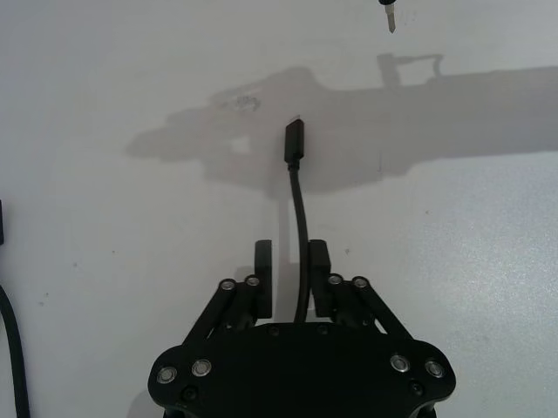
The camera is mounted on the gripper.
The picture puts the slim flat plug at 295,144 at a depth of 7.8 in.
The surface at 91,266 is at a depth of 6.5 in.
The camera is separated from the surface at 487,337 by 6.2 in.
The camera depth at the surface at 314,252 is 6.4 in.
